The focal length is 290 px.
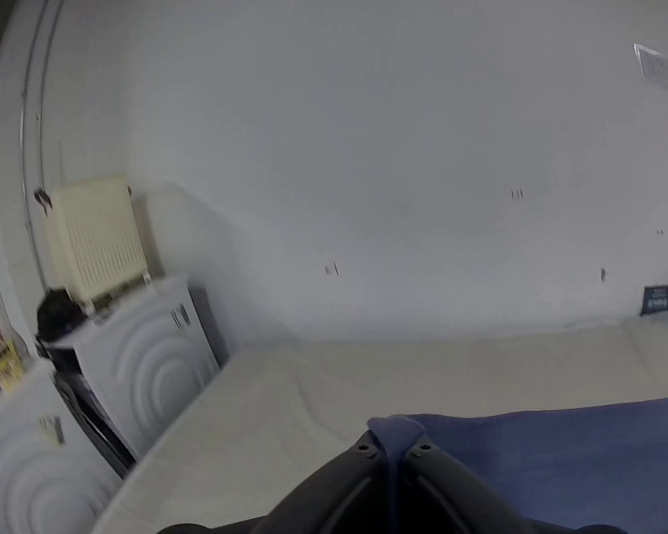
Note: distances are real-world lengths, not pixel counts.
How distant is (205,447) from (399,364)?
0.594m

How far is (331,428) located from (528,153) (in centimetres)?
95.6

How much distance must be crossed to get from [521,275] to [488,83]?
63.4cm

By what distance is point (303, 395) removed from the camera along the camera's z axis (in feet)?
2.484

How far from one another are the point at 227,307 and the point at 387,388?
0.839 m

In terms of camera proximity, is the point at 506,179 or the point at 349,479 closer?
the point at 349,479

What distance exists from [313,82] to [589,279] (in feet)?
3.793

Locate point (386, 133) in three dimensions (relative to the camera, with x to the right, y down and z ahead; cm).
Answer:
(14.7, -42.2, 84.7)

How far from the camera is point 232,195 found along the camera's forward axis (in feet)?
3.558

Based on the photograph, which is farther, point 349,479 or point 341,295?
point 341,295

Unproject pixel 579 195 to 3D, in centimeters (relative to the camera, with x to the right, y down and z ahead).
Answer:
(75.8, -26.1, 68.6)

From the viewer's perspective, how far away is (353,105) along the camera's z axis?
2.792 ft

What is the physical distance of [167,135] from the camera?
3.642ft

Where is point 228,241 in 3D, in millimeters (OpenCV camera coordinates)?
(-433, -108, 1153)

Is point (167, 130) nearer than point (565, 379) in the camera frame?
No

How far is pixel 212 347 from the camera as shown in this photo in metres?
1.376

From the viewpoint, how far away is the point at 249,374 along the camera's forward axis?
914mm

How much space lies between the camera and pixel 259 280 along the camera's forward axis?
45.54 inches

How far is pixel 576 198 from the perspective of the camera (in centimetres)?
69.3

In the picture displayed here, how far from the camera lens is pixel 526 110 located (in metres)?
0.678

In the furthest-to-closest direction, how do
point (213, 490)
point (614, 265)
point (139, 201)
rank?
point (139, 201), point (614, 265), point (213, 490)

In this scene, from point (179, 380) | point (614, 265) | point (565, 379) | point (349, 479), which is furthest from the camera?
point (179, 380)

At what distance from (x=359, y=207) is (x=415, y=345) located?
485mm
